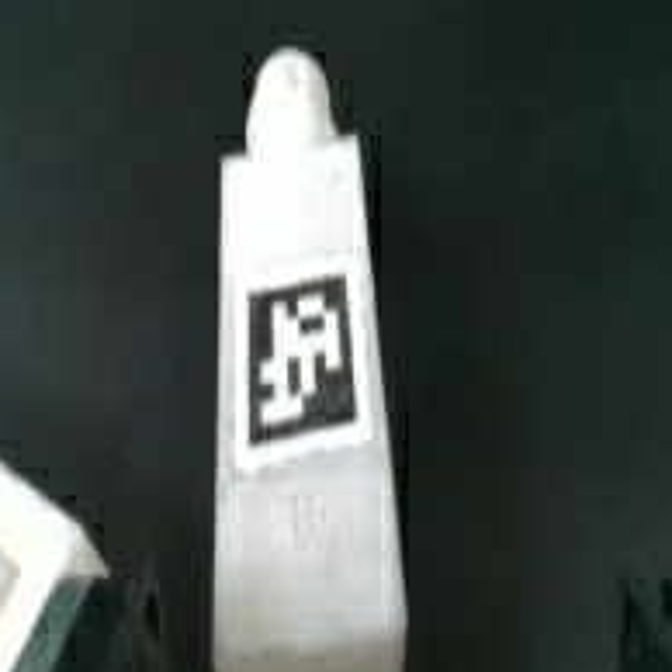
Who's closer to the camera, the point at <64, 95> or the point at <77, 348>?
That would be the point at <77, 348>.
The point at <597, 60> — depth in millimeters?
167 millimeters or so.
How far does the point at <403, 372> lie from the point of view of this shot in millimeters?
The depth is 135 millimeters.
Where along the depth axis is the point at <531, 410>, counting from the camera in millimeters?
It's roughly 129 millimeters from the lens.
What's the range from the camera to the point at <576, 233> in millimeters?
Its depth is about 146 millimeters.
the camera and the point at <504, 323> more than 200 millimeters apart? True or false?
false
